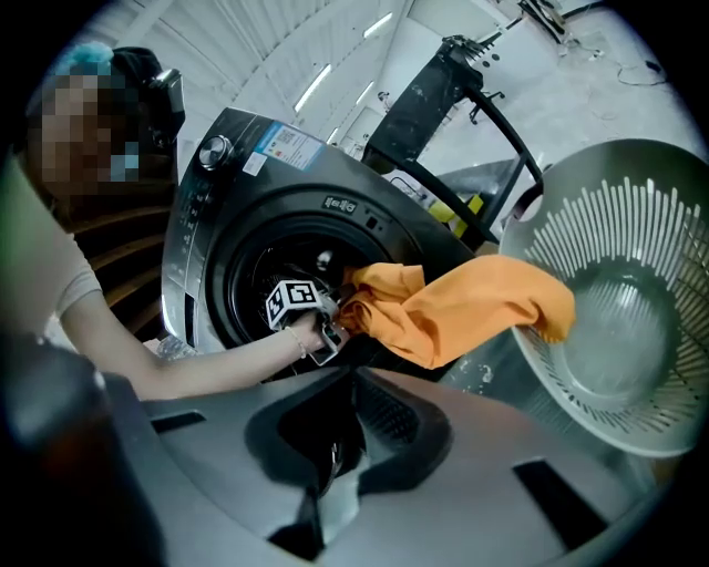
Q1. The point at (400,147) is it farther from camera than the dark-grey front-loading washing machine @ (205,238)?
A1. Yes

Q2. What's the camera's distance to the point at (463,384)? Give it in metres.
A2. ~0.405 m

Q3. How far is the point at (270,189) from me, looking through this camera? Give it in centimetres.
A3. ~23.8 cm

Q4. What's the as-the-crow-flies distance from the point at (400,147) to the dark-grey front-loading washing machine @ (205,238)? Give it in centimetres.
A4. ~53.4 cm

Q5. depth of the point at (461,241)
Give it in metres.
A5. ~0.339 m

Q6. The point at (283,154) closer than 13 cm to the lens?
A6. No

